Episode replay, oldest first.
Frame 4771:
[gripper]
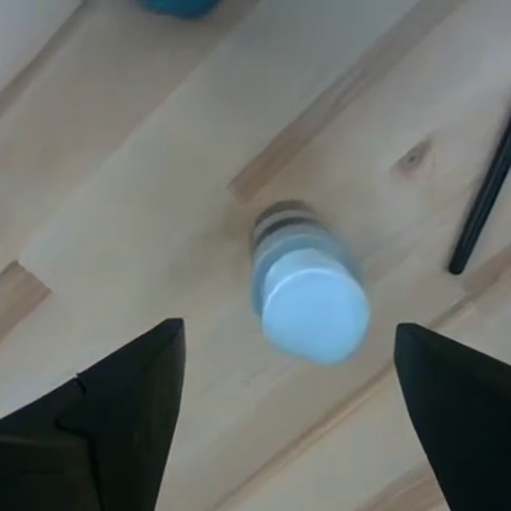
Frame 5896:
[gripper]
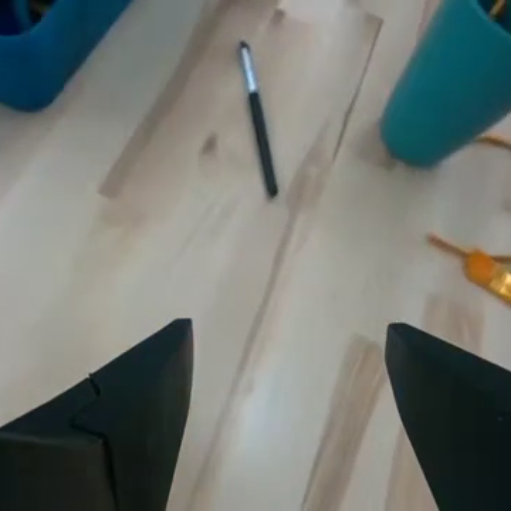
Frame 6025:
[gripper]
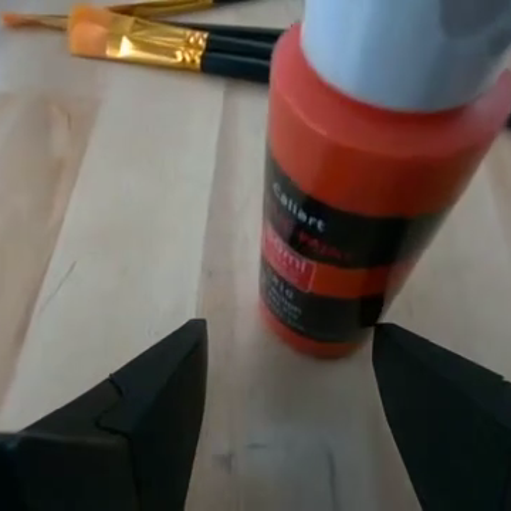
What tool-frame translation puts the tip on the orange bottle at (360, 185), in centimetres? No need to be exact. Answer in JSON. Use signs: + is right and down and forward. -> {"right_cm": 1, "down_cm": -4, "forward_cm": -3}
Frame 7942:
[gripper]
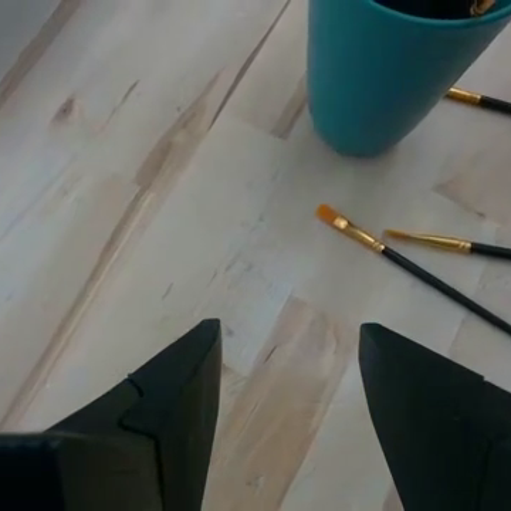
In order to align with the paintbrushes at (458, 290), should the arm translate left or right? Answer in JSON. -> {"estimate": "right"}
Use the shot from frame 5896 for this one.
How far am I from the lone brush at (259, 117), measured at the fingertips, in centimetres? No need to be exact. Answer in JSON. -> {"estimate_cm": 24}
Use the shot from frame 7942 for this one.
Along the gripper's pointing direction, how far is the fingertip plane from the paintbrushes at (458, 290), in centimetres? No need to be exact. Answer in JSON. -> {"estimate_cm": 13}
